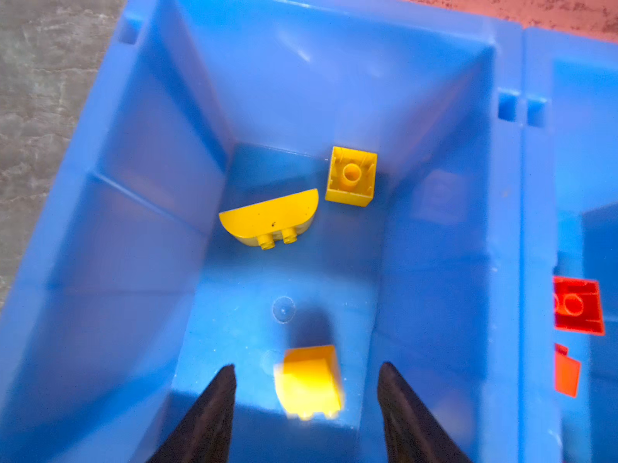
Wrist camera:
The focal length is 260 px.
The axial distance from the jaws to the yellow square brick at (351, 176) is 11.5 cm.
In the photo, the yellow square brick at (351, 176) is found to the right of the gripper.
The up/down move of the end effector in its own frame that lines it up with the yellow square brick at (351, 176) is 3.8 cm up.
